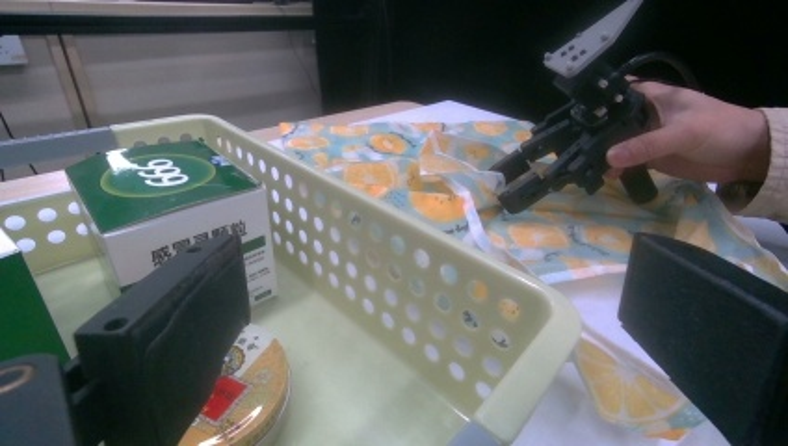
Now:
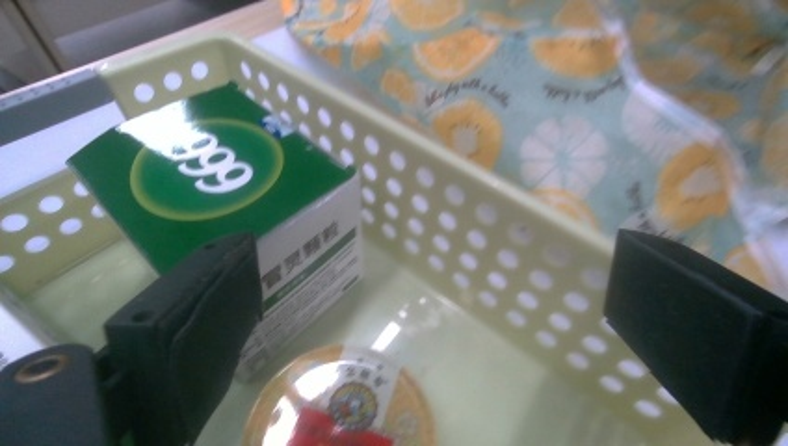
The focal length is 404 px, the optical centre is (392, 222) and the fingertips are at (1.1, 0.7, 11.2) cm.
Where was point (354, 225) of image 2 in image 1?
[262, 233]
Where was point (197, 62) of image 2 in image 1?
[186, 132]
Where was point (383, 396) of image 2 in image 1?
[251, 356]
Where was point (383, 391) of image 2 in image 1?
[253, 353]
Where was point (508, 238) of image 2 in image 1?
[370, 238]
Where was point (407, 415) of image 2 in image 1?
[266, 371]
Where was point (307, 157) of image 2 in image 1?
[233, 176]
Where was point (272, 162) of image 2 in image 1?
[205, 176]
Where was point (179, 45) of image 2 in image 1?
[174, 119]
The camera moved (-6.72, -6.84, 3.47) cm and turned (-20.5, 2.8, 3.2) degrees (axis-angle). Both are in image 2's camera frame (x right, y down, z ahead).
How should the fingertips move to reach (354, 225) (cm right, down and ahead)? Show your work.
Match in image 1: (262, 233)
Lens distortion: small
With the camera's turn undone = (262, 233) rotated by (20.5, -2.8, -3.2) degrees = (229, 91)
Shift in y = 91 − 225 = -134 px
Pixels from centre = 91 − 222 = -131 px
Depth = (focal length × move down − pixels from centre × move ahead) / shift = (404 × (-6.84) − (-131) × 3.47) / (-134) = (-2763.36 − (-454.57)) / (-134) = -2308.79 / (-134) = 17.2 cm
Right of the camera = (x − centre x) × depth / focal length = (354 − 392) × 17.2 / 404 = -1.6 cm
Down from the camera = (y − centre y) × depth / focal length = (225 − 222) × 17.2 / 404 = 0.1 cm
From the fingertips = (right, down, depth) − fingertips = (-1.6, 0.1, 17.2) − (1.1, 0.7, 11.2) = (-2.7, -0.6, 6.0) cm
Between the fingers? no
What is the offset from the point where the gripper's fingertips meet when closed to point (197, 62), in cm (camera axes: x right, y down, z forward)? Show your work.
Match in image 1: (186, 132)
Lens distortion: small
With the camera's turn undone = (186, 132) rotated by (20.5, -2.8, -3.2) degrees = (114, -31)
Shift in y = -31 − 62 = -93 px
Pixels from centre = -31 − 222 = -253 px
Depth = (focal length × move down − pixels from centre × move ahead) / shift = (404 × (-6.84) − (-253) × 3.47) / (-93) = (-2763.36 − (-877.91)) / (-93) = -1885.45 / (-93) = 20.3 cm
Right of the camera = (x − centre x) × depth / focal length = (197 − 392) × 20.3 / 404 = -9.8 cm
Down from the camera = (y − centre y) × depth / focal length = (62 − 222) × 20.3 / 404 = -8.0 cm
From the fingertips = (right, down, depth) − fingertips = (-9.8, -8.0, 20.3) − (1.1, 0.7, 11.2) = (-10.9, -8.7, 9.1) cm
Between the fingers? no
